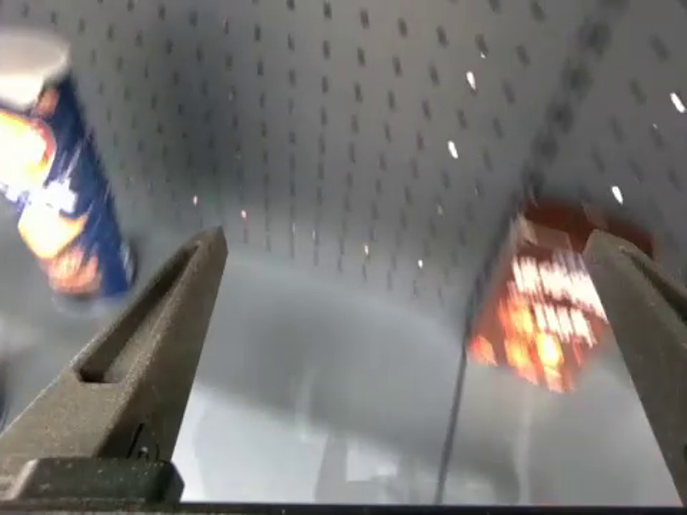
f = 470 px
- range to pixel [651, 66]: 27.8 centimetres
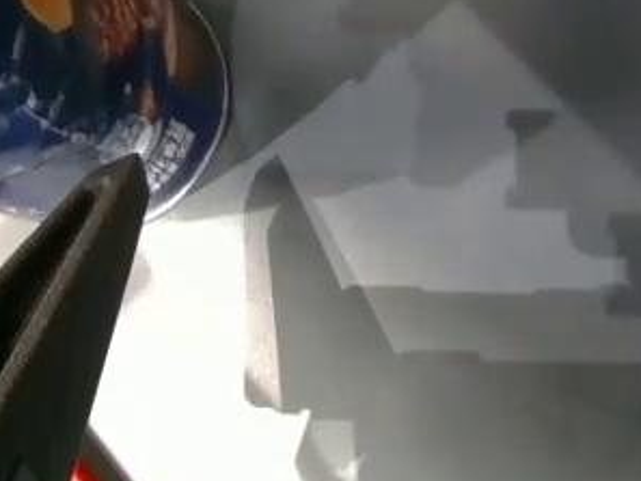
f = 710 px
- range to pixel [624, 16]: 18.3 centimetres
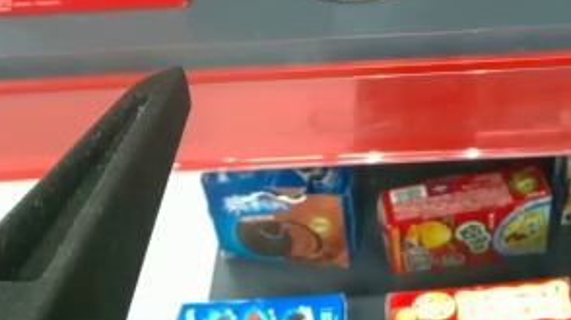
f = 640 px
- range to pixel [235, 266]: 59.3 centimetres
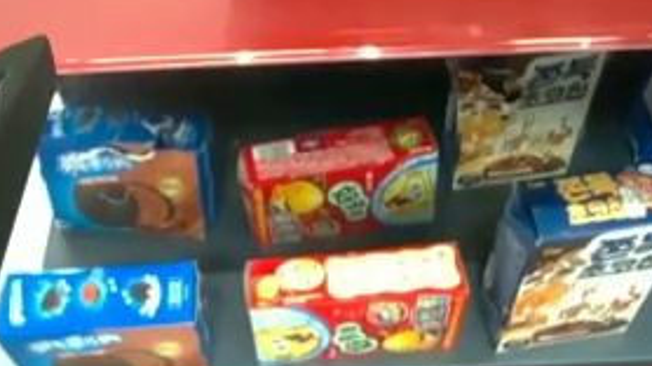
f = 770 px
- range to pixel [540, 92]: 55.6 centimetres
